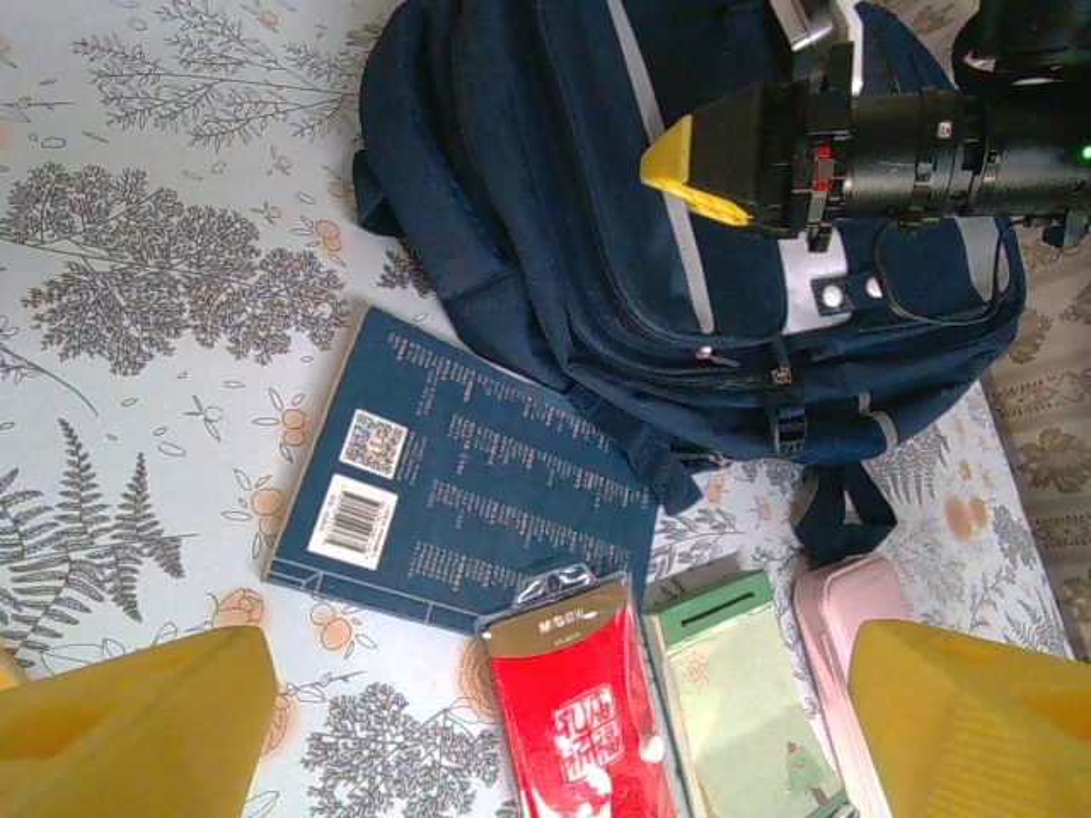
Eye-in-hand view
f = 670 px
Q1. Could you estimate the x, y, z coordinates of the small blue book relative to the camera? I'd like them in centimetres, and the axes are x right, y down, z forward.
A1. (-4.4, 3.2, 31.0)

